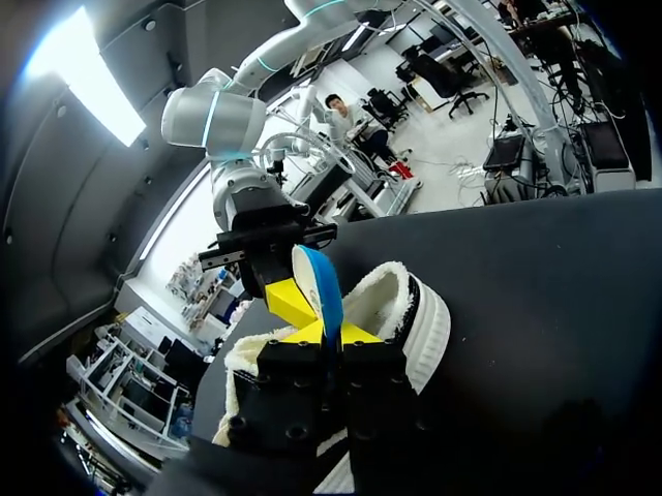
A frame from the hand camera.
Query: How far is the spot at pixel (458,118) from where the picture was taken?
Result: 2.20 m
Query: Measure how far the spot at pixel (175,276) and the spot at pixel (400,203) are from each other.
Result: 4.57 m
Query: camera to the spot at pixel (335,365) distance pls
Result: 0.09 m
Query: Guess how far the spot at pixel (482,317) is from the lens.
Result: 0.11 m
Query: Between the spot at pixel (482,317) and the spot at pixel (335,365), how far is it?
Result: 0.10 m
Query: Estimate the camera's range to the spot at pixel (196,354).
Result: 2.41 m
